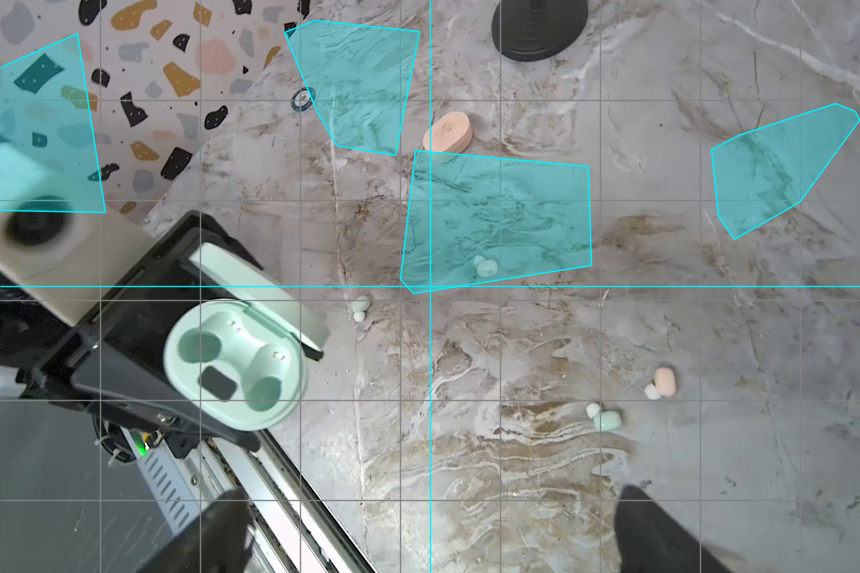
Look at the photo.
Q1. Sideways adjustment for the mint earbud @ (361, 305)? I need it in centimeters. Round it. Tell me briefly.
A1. Roughly 7 cm to the left.

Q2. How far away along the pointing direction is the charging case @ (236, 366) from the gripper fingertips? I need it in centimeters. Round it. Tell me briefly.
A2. Something like 7 cm.

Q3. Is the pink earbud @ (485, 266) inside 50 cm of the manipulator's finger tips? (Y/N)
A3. Y

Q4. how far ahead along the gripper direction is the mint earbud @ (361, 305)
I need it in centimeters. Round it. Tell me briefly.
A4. 32 cm more.

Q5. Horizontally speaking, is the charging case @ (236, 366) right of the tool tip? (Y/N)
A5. N

